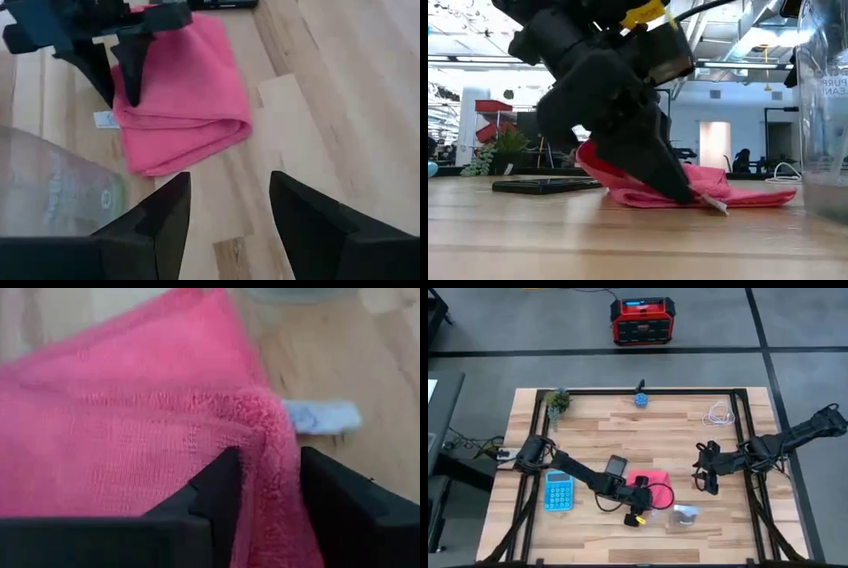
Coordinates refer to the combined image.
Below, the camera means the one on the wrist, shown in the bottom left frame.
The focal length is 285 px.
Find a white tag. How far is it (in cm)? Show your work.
Pixel: (319, 416)
Opposite edges: (322, 401), (322, 434)
Size in the image = 434 - 401 = 33 px
Real size ~ 1.4 cm
Distance = focal length * real size / size in the image = 285 * 1.4 / 33 = 12.1 cm
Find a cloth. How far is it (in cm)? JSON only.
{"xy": [96, 428], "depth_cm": 11.7}
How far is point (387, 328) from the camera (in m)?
0.13
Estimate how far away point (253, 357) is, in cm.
12.9
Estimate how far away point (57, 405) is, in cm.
12.1
